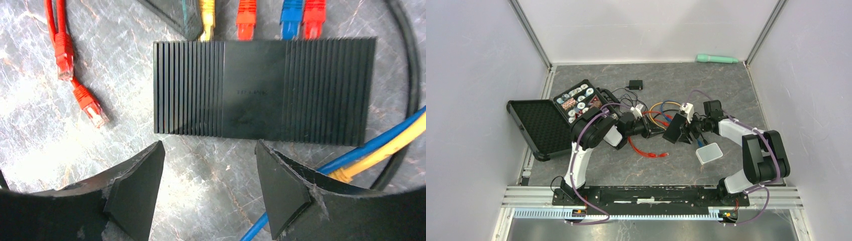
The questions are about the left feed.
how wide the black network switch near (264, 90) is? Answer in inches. Looks like 2.5 inches.
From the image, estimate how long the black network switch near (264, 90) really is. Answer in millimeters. About 144 millimeters, I think.
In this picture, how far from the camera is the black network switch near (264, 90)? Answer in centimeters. Looks like 14.0 centimeters.
